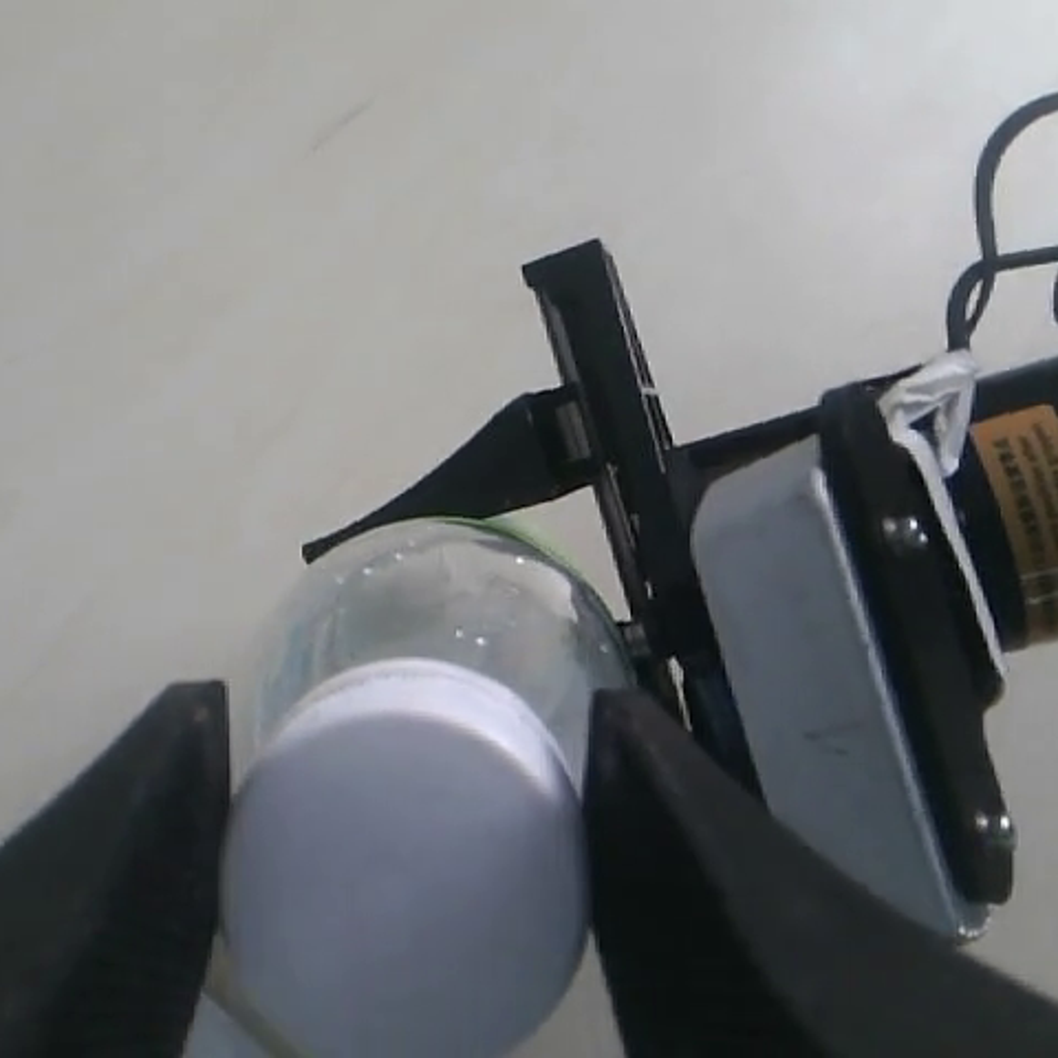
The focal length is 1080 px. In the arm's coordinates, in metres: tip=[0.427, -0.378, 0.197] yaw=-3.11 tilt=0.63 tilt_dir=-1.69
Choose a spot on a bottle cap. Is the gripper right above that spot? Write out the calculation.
Bottle cap: at (411, 880)
Going straight down, the gripper lands at: (335, 767)
Error right in the image ≈ -0.004 m
Error up in the image ≈ -0.009 m
Image right, in the arm's axes = (cos(yaw), sin(yaw)) = (cos(-3.11), sin(-3.11)) = (-1.000, -0.032)
Image up, in the arm's axes = (-sin(yaw), cos(yaw)) = (0.032, -1.000)
Move = error right × image right + error up × image up = -0.004 × (-1.000, -0.032) + (-0.009) × (0.032, -1.000) = (0.004, 0.009) m
New position = tip + move = (0.427, -0.378) + (0.004, 0.009) = (0.431, -0.369) m
Distance to move = √(0.004² + 0.009²) = 0.010 m
Lined up (within 0.02 m)? 0.010 < 0.02, so yes
